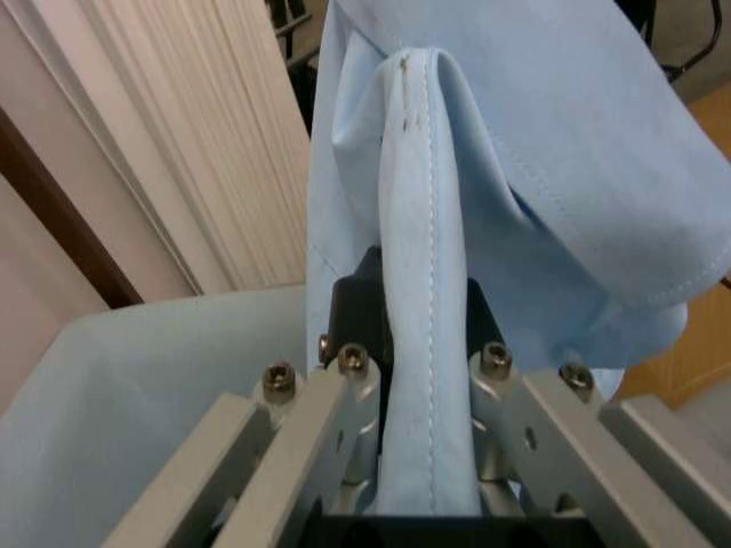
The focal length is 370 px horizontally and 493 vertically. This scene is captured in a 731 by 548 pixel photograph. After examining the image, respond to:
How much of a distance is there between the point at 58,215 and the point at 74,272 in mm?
189

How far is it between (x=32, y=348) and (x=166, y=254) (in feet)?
1.633

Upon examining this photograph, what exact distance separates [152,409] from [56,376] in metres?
0.133

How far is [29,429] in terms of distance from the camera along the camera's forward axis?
1.554 ft

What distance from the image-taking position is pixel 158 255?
1.058 meters

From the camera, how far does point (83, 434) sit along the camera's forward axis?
1.658 feet

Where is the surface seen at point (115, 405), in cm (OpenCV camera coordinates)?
(-37.4, 14.8, 55.5)

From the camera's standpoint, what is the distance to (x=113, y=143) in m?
0.933

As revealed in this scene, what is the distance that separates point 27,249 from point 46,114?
0.894 feet

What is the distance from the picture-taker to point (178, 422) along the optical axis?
625 millimetres

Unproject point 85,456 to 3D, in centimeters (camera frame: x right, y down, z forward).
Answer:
(-37.7, 18.4, 49.6)

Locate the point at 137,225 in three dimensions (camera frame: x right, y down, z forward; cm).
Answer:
(-61.3, -10.4, 100.0)

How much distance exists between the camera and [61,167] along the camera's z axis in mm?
787

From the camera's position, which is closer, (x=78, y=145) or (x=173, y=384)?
(x=173, y=384)

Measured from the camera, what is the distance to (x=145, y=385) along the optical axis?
1.920 feet

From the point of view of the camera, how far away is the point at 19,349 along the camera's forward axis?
58.7 centimetres

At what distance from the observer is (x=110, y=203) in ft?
2.994

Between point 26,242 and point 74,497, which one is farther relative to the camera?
point 26,242

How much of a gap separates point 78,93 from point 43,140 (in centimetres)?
14.7

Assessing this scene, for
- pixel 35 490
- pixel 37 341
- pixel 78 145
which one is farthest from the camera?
pixel 78 145

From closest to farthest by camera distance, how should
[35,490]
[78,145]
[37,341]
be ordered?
[35,490] < [37,341] < [78,145]

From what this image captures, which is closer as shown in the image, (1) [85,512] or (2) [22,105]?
(1) [85,512]

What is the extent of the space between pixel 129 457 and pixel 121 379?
0.293 ft
